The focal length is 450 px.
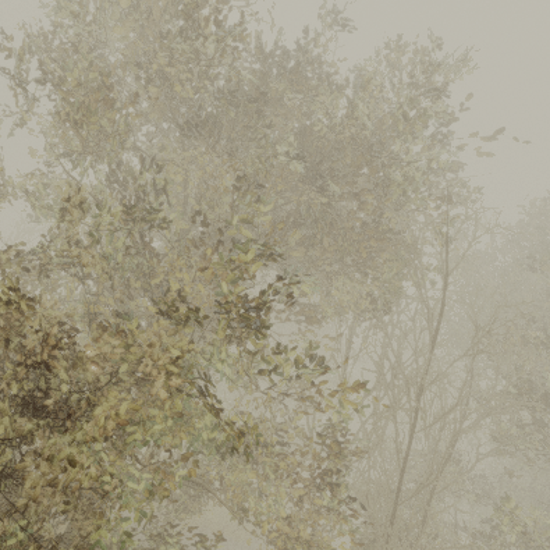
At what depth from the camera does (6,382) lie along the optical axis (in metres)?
4.07

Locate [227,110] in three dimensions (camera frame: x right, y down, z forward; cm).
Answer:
(-75, -244, 684)

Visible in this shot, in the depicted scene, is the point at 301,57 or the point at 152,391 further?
the point at 301,57

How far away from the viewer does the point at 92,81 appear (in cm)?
586

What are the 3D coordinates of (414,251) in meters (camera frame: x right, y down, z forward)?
(2.29, -0.36, 7.90)

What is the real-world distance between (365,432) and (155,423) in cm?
628

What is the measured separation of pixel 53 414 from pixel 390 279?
637 cm

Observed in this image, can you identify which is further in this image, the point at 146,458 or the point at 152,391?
the point at 146,458

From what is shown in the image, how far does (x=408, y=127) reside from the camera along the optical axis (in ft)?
23.9

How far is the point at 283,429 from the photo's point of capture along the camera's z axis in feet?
26.0

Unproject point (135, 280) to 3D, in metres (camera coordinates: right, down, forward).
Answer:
(-2.28, 0.10, 7.02)

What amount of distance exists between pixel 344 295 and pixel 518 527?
5.94m

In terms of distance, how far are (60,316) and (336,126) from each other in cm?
529

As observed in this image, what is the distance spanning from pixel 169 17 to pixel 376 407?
7554mm

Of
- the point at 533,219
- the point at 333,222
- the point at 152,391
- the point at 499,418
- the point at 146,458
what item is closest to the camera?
the point at 152,391

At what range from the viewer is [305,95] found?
7196 mm

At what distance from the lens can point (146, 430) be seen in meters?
4.53

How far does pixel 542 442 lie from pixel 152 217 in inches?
438

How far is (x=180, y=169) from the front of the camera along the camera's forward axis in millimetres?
6889

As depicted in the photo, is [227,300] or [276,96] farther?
[276,96]

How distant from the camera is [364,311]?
366 inches

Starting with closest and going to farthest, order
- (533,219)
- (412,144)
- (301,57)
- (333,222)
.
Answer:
(412,144) < (333,222) < (301,57) < (533,219)
